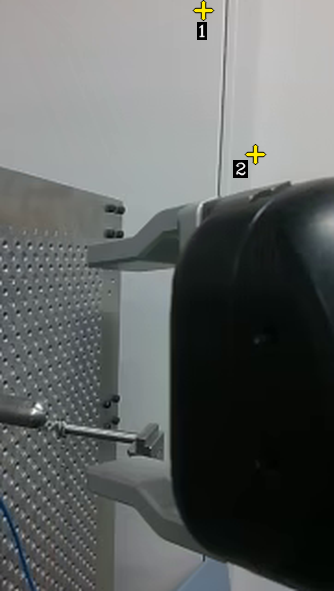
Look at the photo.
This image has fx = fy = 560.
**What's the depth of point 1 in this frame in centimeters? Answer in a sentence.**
It's 113.9 centimetres away.

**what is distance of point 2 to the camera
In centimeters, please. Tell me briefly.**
Close to 110.7 centimetres.

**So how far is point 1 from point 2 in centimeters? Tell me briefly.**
roughly 30.4 centimetres

